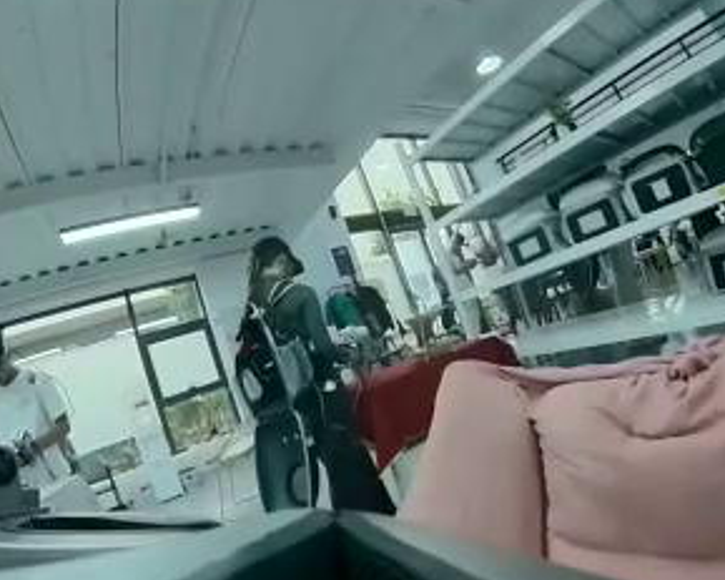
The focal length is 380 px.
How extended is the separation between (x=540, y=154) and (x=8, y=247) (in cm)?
453.6

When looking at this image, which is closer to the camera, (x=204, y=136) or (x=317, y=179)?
(x=204, y=136)

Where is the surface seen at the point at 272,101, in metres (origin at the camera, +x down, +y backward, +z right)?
(-1.539, -2.893, -0.711)

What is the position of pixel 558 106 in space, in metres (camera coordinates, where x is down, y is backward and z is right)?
(-1.007, -1.881, 1.065)

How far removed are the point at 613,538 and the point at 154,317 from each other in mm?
5038

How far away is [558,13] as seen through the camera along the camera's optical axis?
8.348ft

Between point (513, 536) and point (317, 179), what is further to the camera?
point (317, 179)

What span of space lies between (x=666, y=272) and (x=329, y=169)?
3.227 m

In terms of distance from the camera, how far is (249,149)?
3.419m

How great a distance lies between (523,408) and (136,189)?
3483 mm

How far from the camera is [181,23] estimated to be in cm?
185.1

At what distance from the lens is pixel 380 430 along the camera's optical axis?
1.528m

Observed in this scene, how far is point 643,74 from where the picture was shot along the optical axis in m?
1.688

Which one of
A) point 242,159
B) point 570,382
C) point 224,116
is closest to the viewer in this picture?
point 570,382

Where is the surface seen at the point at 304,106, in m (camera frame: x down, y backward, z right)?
(-1.578, -3.096, -0.476)

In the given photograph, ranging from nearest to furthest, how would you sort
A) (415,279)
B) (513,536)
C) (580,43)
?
(513,536) < (580,43) < (415,279)

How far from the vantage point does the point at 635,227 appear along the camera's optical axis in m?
1.405

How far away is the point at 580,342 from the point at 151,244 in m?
4.674

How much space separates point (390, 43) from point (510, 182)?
5.477 ft

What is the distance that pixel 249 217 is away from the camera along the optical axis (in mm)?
4673

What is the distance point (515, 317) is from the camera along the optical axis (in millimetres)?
2304

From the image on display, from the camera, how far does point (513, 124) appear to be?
2239 mm

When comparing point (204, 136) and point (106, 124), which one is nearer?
point (106, 124)
